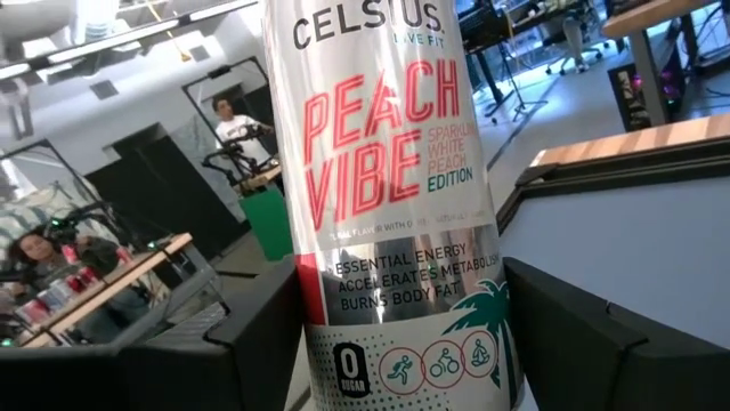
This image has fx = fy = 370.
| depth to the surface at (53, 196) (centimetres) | 330.4 |
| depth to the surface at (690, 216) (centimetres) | 44.5 |
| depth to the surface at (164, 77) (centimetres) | 383.6 |
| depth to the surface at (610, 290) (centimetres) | 41.1 |
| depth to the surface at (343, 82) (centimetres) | 8.4 |
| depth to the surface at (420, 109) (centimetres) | 8.3 |
